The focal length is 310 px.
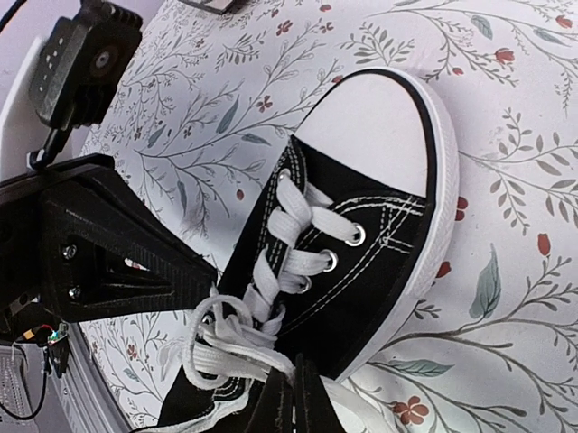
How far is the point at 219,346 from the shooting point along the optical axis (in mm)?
103

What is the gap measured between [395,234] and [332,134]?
48 mm

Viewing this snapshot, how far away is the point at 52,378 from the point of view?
0.350 m

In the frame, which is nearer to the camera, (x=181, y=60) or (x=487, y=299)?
(x=487, y=299)

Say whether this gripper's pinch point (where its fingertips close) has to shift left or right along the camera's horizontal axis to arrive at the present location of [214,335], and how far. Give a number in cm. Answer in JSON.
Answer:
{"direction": "left", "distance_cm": 2.9}

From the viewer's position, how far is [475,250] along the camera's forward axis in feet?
0.385

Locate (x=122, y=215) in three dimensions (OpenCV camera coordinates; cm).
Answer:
(-7.1, 0.0, 11.7)

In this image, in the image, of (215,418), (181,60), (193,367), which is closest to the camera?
(193,367)

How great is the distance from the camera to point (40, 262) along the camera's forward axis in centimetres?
10.3

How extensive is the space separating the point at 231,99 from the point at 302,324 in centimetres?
18.4

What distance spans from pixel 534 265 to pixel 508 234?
0.059 ft

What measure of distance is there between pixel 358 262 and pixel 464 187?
0.206ft

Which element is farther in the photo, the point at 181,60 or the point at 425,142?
the point at 181,60

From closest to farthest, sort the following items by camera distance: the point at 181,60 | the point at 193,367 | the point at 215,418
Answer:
the point at 193,367 → the point at 215,418 → the point at 181,60

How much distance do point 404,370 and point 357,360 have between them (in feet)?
0.090

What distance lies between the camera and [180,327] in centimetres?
20.5

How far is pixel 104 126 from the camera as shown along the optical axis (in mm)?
414

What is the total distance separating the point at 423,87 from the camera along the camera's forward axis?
0.112m

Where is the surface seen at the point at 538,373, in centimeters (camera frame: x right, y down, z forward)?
(10.3, 6.6, 8.7)

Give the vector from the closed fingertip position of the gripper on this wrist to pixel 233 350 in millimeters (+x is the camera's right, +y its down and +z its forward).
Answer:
(-21, -4, 7)

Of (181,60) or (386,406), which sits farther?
(181,60)

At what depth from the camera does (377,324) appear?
111 millimetres

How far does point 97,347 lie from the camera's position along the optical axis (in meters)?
0.275

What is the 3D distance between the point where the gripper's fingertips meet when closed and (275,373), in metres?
0.014

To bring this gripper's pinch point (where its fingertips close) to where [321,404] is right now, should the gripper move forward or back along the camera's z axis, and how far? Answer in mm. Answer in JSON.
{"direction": "back", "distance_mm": 28}

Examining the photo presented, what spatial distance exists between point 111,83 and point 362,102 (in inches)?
4.31

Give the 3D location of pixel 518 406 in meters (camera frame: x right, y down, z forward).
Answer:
(0.097, 0.081, 0.087)
